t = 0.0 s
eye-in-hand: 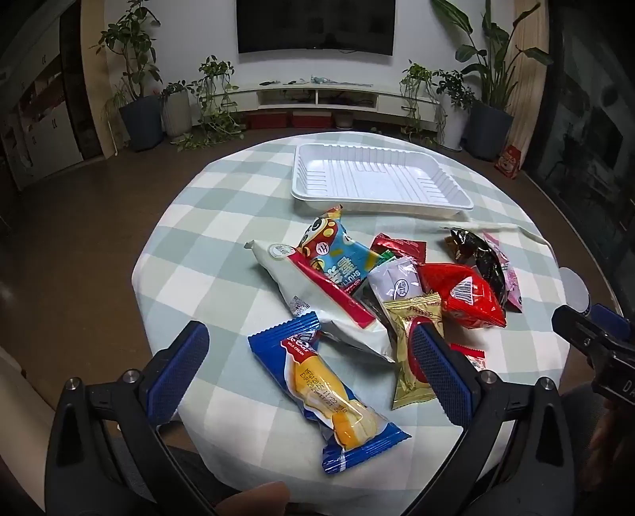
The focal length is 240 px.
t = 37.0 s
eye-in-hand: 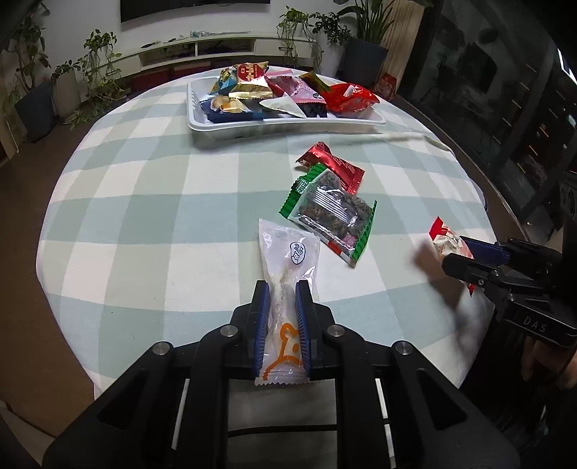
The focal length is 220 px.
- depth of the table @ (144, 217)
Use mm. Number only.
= 173
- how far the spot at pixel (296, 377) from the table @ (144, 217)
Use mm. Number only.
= 175
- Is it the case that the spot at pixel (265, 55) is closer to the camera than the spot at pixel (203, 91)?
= No.
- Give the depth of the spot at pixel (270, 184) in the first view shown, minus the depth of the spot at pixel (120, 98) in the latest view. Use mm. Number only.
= -842
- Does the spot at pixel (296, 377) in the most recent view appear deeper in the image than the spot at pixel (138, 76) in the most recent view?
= No.
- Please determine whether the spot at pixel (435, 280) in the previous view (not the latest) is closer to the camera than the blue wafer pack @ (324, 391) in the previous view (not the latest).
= No.
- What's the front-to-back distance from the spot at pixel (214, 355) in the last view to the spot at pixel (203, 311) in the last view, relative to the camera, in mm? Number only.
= 77
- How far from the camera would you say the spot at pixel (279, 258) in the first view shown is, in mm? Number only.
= 236
